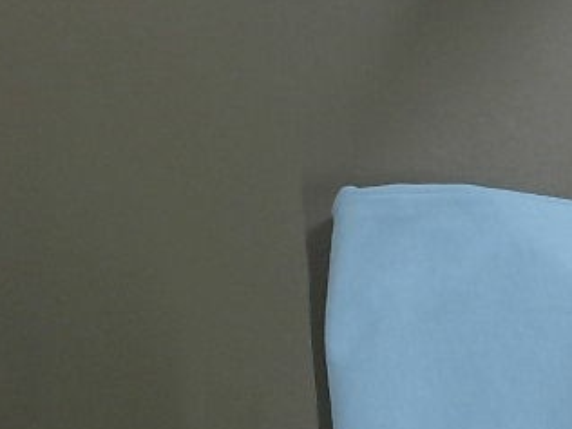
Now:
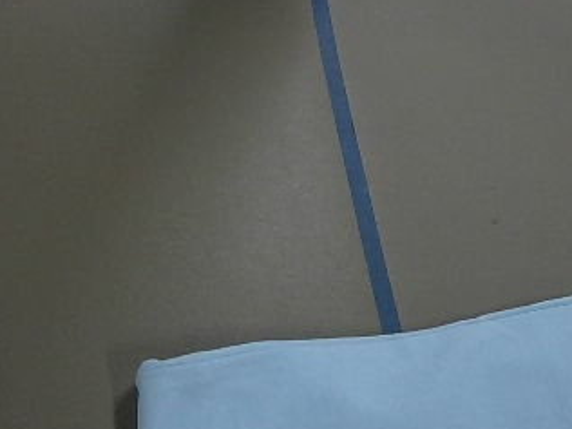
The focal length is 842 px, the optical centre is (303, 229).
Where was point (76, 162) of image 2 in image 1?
[335, 103]
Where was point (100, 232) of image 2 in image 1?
[362, 180]
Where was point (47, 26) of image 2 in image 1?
out of view
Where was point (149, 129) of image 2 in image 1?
[410, 69]
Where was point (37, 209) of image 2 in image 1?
[296, 152]
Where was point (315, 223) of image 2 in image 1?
out of view
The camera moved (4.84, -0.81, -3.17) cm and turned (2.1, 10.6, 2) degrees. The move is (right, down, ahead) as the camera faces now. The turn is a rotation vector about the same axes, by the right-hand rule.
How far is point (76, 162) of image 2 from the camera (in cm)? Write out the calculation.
In image 1: (335, 103)
Lens distortion: small
Corrected for the turn = (335, 103) rotated by (-2.1, -10.6, -2) degrees = (175, 135)
Disparity in x = 175 - 76 = 99 px
Pixels from centre = 175 - 303 = -128 px
Depth = (focal length × move right - pixels from centre × move ahead) / disparity = (842 × 4.84 - (-128) × (-3.17)) / 99 = (4075.28 - 405.76) / 99 = 3669.52 / 99 = 37.1 cm
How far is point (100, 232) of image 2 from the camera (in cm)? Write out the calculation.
In image 1: (362, 180)
Lens distortion: small
Corrected for the turn = (362, 180) rotated by (-2.1, -10.6, -2) degrees = (205, 212)
Disparity in x = 205 - 100 = 105 px
Pixels from centre = 205 - 303 = -98 px
Depth = (focal length × move right - pixels from centre × move ahead) / disparity = (842 × 4.84 - (-98) × (-3.17)) / 105 = (4075.28 - 310.66) / 105 = 3764.62 / 105 = 35.9 cm
